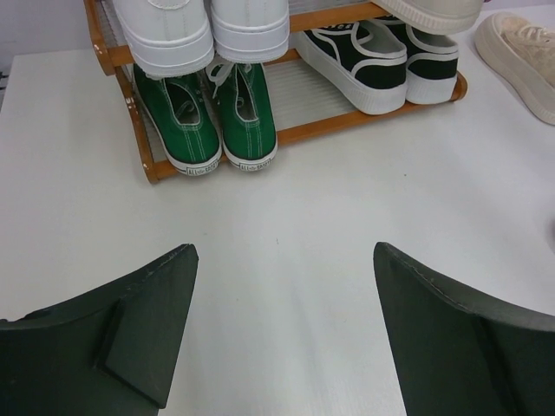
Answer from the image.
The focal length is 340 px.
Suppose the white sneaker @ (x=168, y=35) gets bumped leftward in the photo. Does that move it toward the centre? No
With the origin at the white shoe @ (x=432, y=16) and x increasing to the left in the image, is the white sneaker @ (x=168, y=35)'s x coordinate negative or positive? Positive
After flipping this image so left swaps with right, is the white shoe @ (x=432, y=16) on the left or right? Left
